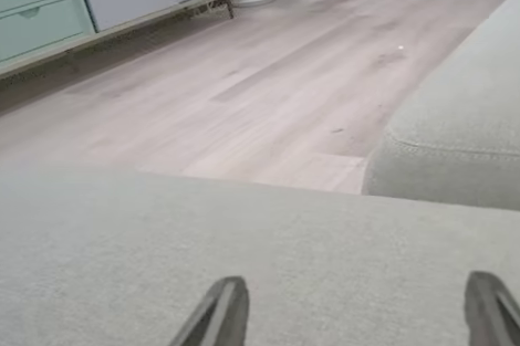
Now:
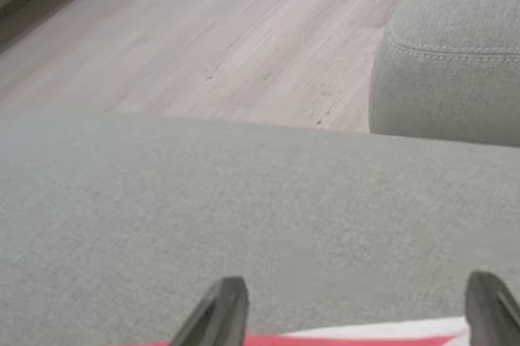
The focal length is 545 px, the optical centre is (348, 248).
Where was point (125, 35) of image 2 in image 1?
[87, 137]
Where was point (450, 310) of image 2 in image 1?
hidden
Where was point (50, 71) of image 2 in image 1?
[3, 159]
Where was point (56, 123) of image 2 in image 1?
[81, 169]
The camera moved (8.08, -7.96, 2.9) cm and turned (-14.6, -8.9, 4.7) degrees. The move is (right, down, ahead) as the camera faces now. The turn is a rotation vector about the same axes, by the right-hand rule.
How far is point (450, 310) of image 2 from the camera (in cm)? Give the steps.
Match in image 1: hidden, so can't triangulate
Estimated depth ≈ 22.7 cm
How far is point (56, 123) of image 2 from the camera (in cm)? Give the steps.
Match in image 1: (81, 169)
Lens distortion: small
With the camera's turn undone = (81, 169) rotated by (14.6, 8.9, -4.7) degrees = (155, 48)
Shift in x = 155 − 56 = 99 px
Pixels from centre = 155 − 348 = -193 px
Depth = (focal length × move right − pixels from centre × move ahead) ÷ shift = (545 × 8.08 − (-193) × 2.9) ÷ 99 = (4403.6 − (-559.7)) ÷ 99 = 4963.3 ÷ 99 = 50.1 cm
